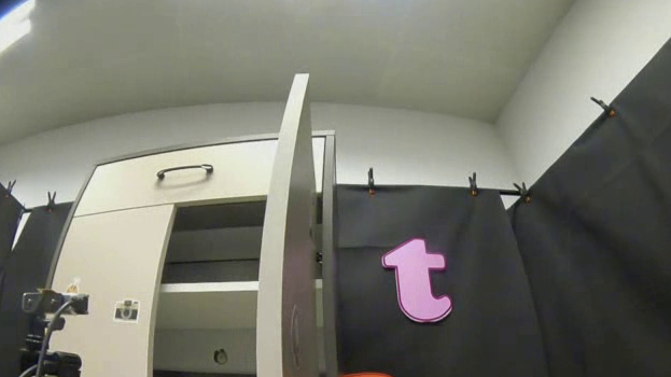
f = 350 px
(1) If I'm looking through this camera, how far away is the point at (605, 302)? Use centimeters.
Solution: 71.8 centimeters.
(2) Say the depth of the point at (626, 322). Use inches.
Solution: 24.3 inches.
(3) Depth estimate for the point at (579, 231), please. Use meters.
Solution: 0.926 meters.
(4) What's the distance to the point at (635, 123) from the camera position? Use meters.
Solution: 0.778 meters.
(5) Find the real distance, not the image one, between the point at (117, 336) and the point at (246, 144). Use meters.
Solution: 0.342 meters.
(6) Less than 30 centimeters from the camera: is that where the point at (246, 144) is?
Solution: No.
